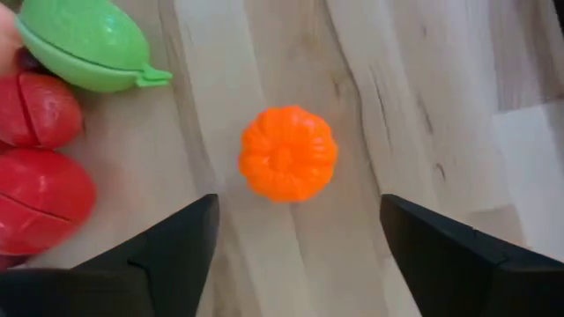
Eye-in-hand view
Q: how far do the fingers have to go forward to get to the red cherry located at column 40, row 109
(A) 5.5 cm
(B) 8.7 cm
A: (A)
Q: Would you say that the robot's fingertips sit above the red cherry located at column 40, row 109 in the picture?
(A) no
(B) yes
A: (A)
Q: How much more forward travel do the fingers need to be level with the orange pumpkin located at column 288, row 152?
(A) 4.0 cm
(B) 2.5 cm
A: (A)
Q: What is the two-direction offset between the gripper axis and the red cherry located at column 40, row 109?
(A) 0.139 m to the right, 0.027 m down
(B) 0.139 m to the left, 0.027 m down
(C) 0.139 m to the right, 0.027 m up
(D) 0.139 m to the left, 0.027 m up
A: (D)
